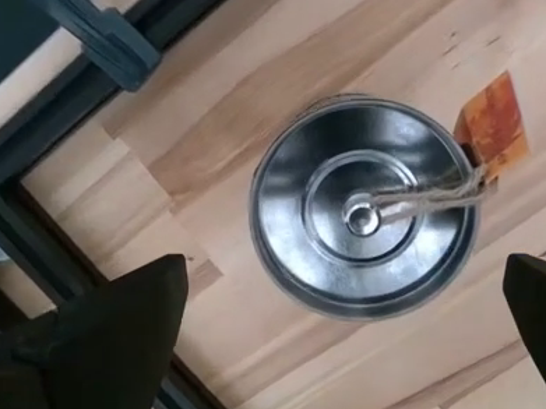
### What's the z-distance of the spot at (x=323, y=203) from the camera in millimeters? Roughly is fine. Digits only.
150

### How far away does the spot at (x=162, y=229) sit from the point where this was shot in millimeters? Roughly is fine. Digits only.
255

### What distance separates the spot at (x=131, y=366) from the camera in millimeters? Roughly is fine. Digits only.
83

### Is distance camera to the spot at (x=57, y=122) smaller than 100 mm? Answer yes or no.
no

